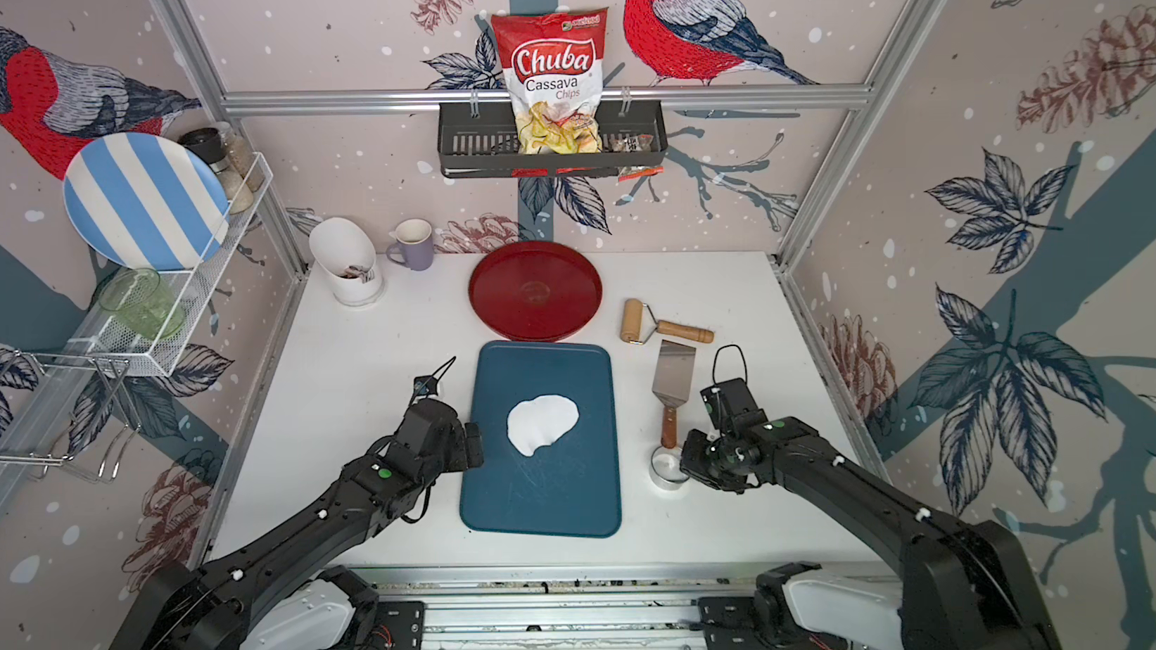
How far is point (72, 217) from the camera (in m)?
0.667
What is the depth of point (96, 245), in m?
0.688
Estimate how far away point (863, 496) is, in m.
0.508
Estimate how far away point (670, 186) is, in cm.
116.0
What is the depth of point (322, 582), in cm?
64.3
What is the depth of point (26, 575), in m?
0.598
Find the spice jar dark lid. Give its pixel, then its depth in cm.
(210, 145), 80.2 cm
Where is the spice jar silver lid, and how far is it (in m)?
(240, 156), 0.869 m
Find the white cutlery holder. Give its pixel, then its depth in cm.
(345, 247), 109.9 cm
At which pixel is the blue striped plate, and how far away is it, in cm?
(145, 202), 74.1 cm
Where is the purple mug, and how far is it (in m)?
(413, 247), 1.164 m
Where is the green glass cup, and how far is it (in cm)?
(138, 297), 71.9 cm
